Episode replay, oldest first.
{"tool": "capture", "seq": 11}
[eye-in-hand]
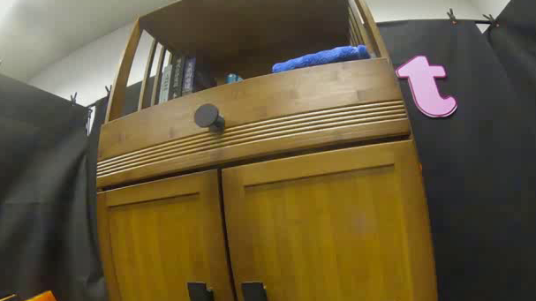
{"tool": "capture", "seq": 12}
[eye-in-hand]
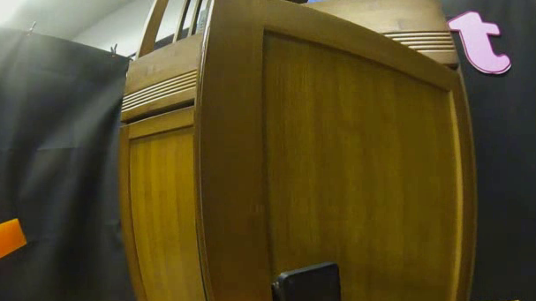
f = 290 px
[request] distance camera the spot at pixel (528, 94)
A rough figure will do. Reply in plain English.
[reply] Roughly 53cm.
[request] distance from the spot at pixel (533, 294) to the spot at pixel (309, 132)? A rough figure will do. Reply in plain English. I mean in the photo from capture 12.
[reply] I'd say 93cm.
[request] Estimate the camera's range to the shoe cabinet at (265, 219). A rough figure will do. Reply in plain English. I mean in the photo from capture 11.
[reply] 39cm.
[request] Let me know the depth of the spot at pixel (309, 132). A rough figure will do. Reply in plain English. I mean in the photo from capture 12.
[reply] Around 17cm.
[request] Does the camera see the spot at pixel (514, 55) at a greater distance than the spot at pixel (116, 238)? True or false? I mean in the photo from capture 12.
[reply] False.
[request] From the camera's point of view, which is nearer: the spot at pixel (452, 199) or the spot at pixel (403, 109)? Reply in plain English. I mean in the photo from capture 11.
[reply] the spot at pixel (403, 109)
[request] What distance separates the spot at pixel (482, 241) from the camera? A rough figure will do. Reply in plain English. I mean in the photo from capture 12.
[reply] 55cm or so.
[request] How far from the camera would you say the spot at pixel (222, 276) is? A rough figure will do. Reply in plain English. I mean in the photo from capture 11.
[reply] Approximately 38cm.
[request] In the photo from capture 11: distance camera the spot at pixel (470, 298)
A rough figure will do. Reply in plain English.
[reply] I'd estimate 67cm.
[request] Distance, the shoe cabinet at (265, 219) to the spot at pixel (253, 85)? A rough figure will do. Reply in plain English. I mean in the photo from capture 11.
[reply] Roughly 25cm in a straight line.
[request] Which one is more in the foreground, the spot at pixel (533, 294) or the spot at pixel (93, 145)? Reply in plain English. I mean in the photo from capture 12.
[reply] That's the spot at pixel (533, 294).
